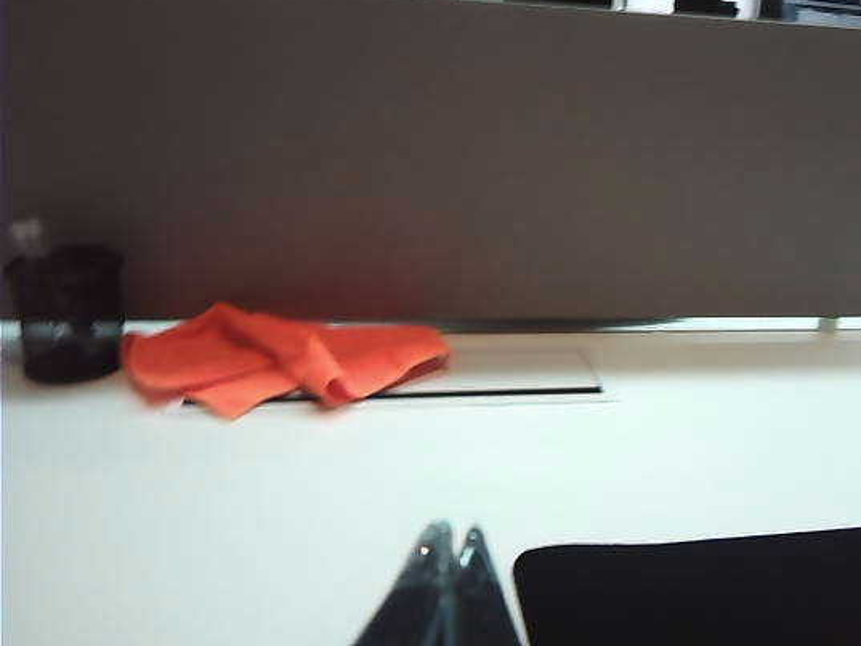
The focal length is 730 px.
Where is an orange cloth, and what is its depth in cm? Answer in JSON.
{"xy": [230, 358], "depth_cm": 67.6}
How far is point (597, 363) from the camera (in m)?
0.748
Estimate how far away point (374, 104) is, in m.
0.671
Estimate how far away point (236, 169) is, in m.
0.677
